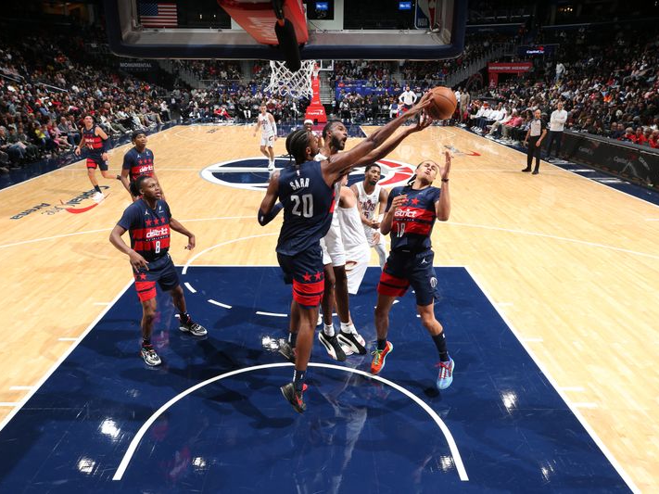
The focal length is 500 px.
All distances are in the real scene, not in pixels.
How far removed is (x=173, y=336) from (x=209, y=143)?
50.6ft

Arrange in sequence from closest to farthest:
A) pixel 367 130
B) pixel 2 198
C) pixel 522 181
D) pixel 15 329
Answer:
pixel 15 329 < pixel 2 198 < pixel 522 181 < pixel 367 130

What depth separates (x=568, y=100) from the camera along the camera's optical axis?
74.6 ft

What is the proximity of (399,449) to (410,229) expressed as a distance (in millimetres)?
1765

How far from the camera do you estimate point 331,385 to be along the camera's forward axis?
447 centimetres

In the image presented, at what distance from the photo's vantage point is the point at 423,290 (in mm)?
4335

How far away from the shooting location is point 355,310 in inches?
232

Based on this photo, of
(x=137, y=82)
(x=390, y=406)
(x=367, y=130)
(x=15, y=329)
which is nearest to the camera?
(x=390, y=406)

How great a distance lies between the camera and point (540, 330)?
5522 mm

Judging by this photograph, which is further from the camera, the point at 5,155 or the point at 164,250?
the point at 5,155

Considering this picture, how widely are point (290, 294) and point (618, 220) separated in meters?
7.06

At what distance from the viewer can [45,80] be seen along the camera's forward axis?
23.6 m

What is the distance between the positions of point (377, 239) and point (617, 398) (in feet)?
8.65

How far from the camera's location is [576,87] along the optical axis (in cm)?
2387

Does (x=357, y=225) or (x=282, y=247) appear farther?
(x=357, y=225)

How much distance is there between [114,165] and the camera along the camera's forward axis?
562 inches

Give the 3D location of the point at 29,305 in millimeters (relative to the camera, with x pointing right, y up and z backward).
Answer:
(-3621, -704, -5996)

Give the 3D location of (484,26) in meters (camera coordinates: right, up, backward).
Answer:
(10.85, 15.47, -35.45)

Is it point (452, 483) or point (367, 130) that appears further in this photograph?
point (367, 130)

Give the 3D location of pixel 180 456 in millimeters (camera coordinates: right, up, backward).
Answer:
(-1074, -1507, -3597)

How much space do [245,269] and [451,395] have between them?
3720mm

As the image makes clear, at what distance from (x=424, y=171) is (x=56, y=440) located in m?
3.63

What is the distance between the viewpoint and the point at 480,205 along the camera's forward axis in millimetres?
10801
